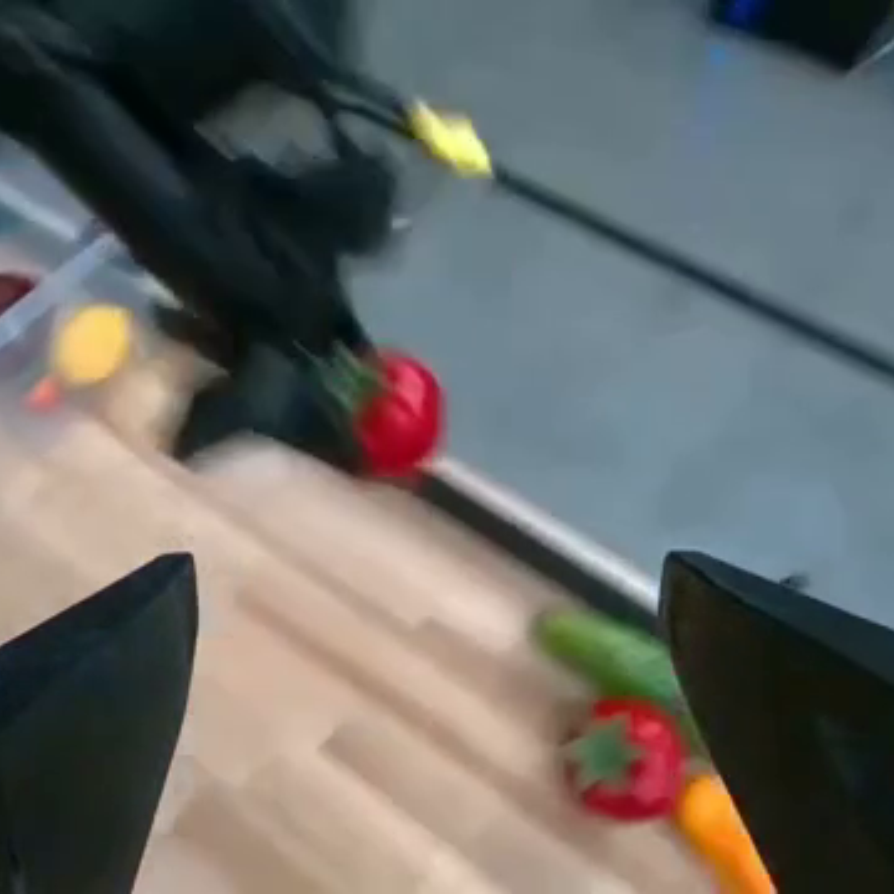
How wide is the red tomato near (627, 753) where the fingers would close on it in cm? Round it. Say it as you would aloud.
six centimetres

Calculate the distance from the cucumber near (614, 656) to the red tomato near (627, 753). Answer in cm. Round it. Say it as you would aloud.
seven centimetres

